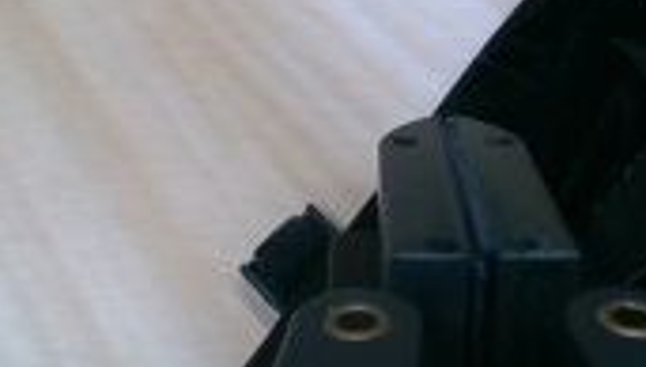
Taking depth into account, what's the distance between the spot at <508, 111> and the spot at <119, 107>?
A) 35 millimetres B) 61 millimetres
B

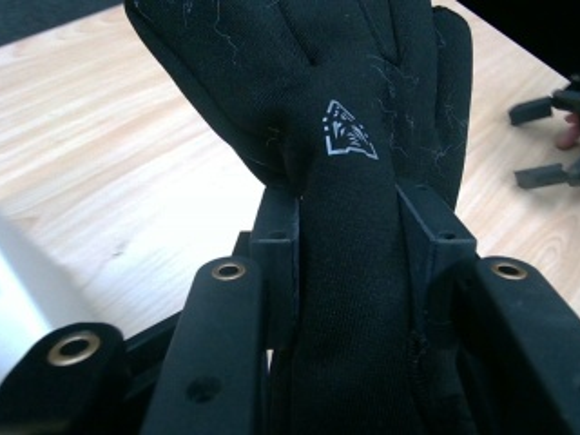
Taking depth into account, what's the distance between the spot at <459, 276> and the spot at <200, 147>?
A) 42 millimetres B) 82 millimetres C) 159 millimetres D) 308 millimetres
D

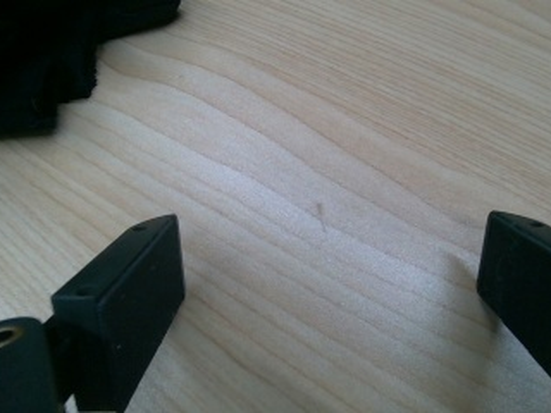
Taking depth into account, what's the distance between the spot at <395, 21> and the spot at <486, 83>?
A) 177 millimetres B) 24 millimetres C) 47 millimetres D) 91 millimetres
C

